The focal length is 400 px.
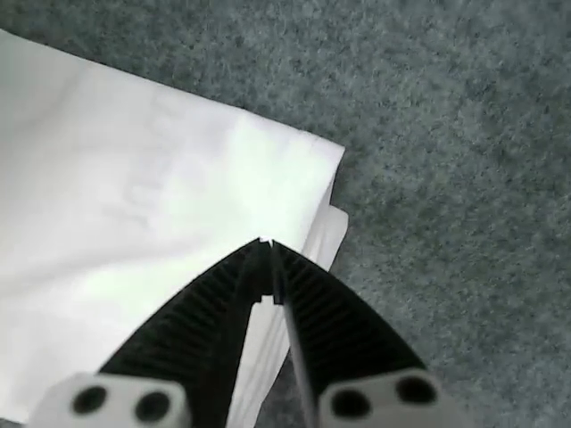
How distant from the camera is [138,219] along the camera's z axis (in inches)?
6.95

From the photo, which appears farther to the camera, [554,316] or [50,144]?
[554,316]

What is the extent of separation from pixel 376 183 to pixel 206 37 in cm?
9.7

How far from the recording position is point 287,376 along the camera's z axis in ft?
0.669

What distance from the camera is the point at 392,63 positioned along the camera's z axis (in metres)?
0.177

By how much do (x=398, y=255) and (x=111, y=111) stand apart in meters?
0.144

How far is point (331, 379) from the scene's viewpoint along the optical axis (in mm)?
80

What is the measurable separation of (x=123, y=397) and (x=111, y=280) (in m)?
0.116

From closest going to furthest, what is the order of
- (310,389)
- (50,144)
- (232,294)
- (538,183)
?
1. (310,389)
2. (232,294)
3. (50,144)
4. (538,183)

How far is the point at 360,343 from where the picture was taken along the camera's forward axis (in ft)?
0.290

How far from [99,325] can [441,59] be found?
0.635ft

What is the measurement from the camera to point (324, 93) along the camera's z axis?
17.6cm

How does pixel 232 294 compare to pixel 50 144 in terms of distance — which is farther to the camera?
pixel 50 144

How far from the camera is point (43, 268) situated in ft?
0.575

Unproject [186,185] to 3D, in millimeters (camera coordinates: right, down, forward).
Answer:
(-40, -9, 176)

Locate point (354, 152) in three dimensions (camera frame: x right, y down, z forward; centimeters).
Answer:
(3.4, -2.5, 18.3)

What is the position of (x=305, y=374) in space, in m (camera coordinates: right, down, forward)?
(0.006, 0.034, 0.084)

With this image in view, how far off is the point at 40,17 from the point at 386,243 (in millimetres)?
174

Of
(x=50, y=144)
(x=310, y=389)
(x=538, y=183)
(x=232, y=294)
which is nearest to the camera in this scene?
(x=310, y=389)

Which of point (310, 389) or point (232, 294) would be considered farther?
point (232, 294)

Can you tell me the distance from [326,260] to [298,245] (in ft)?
0.052

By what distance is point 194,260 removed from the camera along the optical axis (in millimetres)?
184

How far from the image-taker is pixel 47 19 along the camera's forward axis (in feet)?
0.510
